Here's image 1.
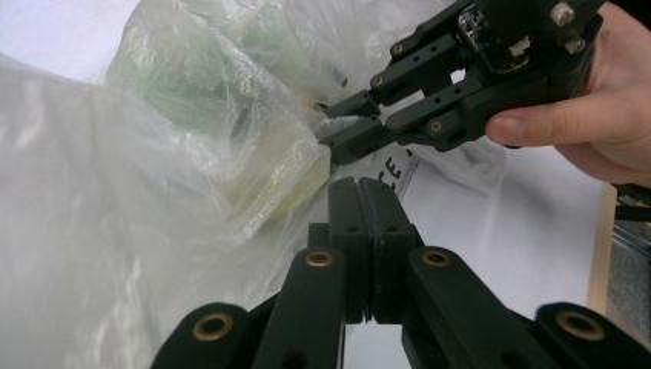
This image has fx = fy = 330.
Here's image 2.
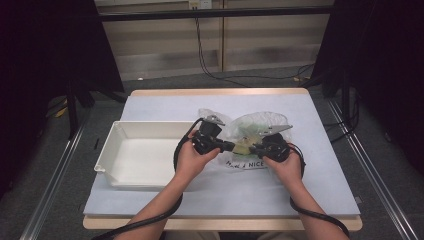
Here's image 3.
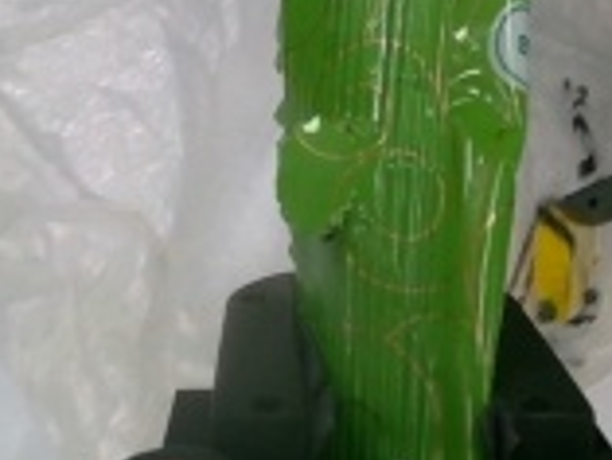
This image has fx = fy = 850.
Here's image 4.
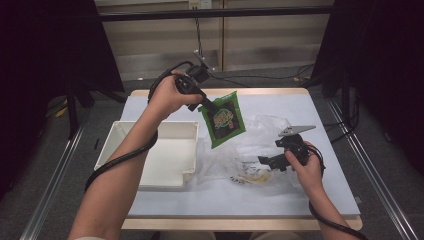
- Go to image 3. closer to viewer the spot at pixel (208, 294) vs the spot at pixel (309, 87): the spot at pixel (309, 87)
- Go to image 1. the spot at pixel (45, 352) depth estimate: 0.128m
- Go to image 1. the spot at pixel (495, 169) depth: 0.263m
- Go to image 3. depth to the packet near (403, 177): 0.086m
